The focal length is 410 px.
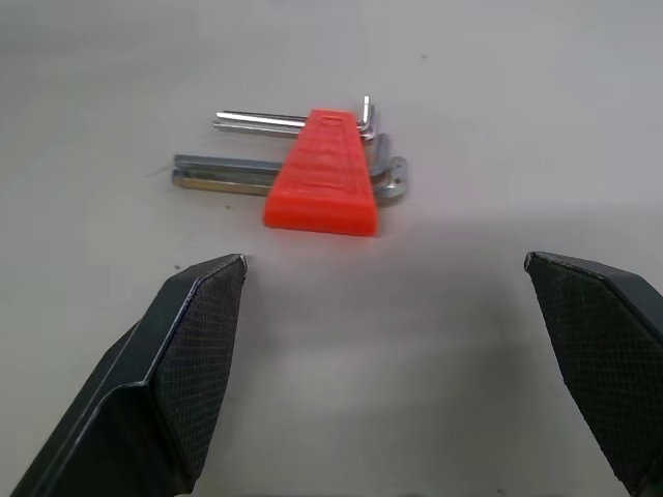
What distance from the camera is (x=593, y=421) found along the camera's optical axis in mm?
72

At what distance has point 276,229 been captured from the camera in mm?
111

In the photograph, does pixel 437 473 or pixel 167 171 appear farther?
pixel 167 171

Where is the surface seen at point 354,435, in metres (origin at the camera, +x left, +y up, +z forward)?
(-0.005, -0.039, 0.083)

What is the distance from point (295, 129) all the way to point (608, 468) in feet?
0.373

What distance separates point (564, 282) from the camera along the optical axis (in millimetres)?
83

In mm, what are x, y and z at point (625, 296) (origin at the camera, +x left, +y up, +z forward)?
(-49, -8, 67)

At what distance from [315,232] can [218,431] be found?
54 millimetres

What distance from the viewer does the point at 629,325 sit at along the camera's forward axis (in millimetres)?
64

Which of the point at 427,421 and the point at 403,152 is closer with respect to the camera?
the point at 427,421

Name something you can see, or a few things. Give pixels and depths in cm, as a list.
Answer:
- holder (323, 177): 11.0 cm

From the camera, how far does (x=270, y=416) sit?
0.085 meters

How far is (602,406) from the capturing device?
7.0 centimetres

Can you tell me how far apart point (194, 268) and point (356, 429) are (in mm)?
48

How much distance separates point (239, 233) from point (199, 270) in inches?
1.07

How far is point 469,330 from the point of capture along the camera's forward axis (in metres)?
0.094

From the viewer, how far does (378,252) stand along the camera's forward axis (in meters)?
0.108

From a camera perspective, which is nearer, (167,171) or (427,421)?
(427,421)
